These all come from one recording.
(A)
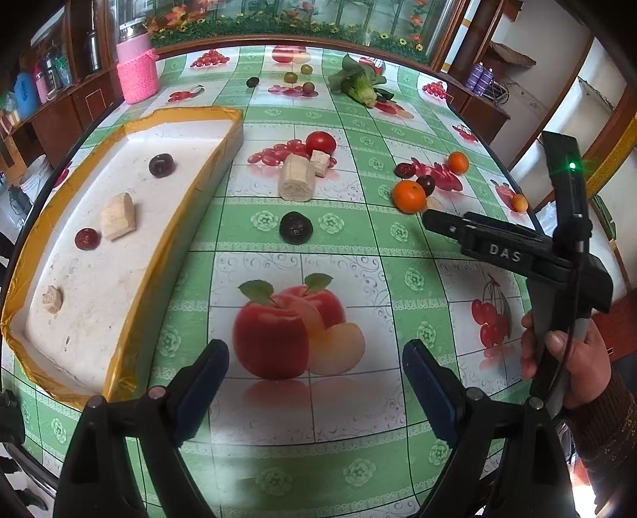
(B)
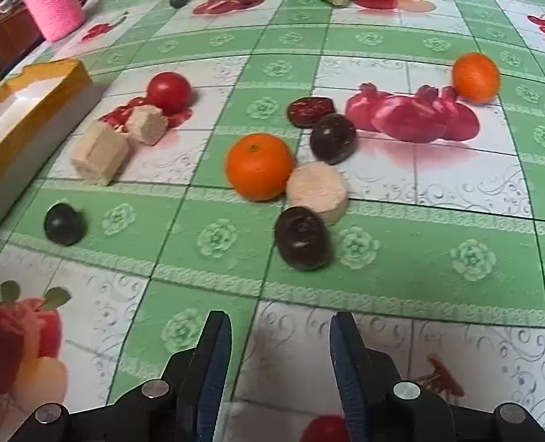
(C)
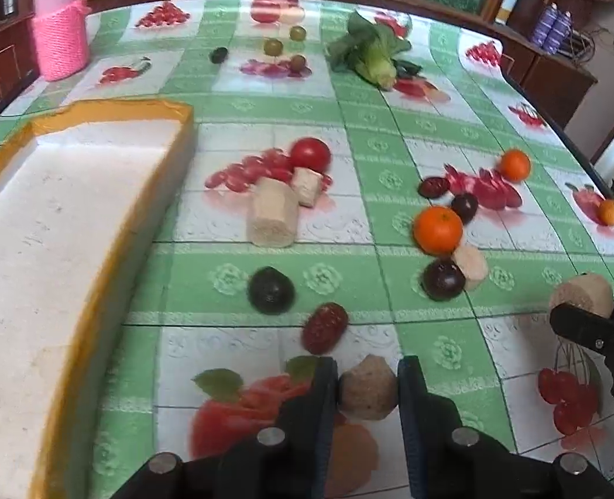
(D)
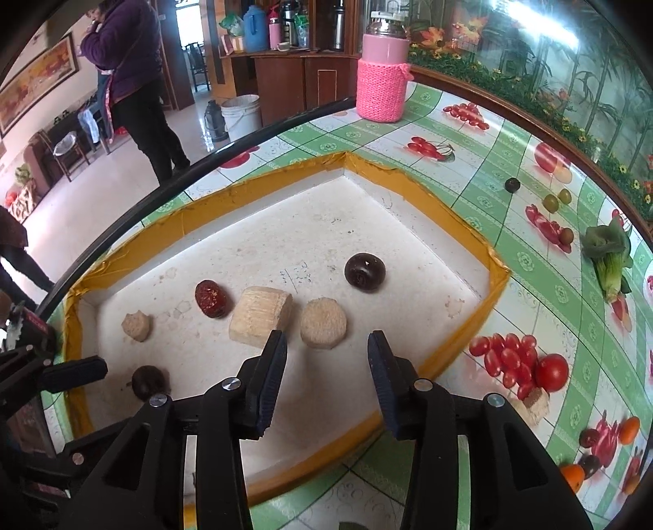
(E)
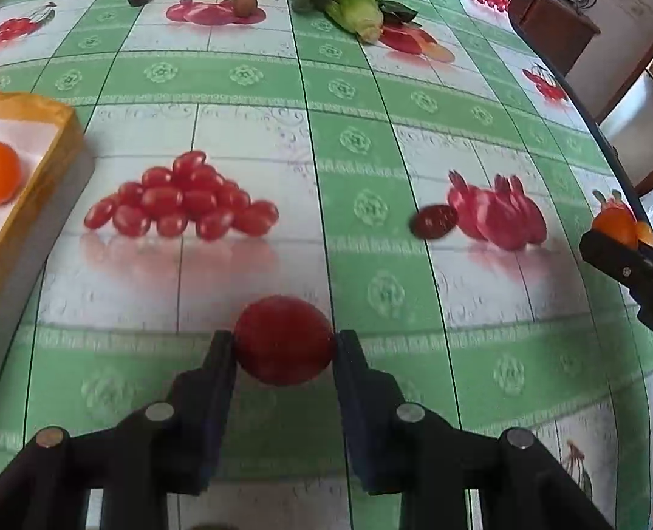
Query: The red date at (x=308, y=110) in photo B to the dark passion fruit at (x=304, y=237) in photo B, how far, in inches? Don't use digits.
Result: Four inches.
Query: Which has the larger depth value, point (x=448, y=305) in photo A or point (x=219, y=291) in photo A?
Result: Point (x=448, y=305) in photo A.
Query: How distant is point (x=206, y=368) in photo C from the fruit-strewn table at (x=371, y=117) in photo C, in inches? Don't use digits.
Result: Eleven inches.
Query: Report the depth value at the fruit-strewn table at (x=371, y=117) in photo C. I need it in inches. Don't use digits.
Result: Fourteen inches.
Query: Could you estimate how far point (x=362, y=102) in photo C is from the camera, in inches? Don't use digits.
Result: Fifteen inches.
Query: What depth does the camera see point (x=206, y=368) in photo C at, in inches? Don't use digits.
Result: Seven inches.
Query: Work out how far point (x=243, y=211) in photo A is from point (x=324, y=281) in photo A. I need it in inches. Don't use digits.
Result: Four inches.
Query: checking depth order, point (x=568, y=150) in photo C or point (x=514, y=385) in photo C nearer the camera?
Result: Point (x=514, y=385) in photo C.
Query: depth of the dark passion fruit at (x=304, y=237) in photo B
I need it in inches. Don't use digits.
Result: Six inches.
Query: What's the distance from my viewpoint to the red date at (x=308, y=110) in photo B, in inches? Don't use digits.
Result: Eight inches.
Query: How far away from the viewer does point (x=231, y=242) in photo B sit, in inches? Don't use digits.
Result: Seven inches.
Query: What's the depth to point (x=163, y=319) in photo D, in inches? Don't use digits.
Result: Six inches.
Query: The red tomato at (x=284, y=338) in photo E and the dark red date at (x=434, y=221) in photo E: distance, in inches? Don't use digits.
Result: Five inches.
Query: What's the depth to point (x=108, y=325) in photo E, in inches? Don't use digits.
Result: Five inches.
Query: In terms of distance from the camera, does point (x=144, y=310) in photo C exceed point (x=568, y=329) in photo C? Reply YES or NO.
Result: YES.
